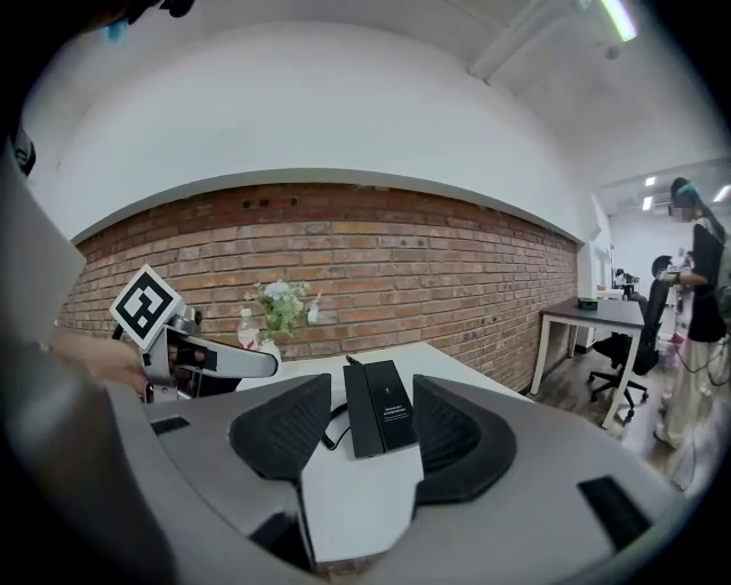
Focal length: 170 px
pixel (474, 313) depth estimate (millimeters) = 849
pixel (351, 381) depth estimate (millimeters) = 343
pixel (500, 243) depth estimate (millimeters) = 892
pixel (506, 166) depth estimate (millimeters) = 720
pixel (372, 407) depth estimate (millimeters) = 292
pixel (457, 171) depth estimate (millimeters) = 630
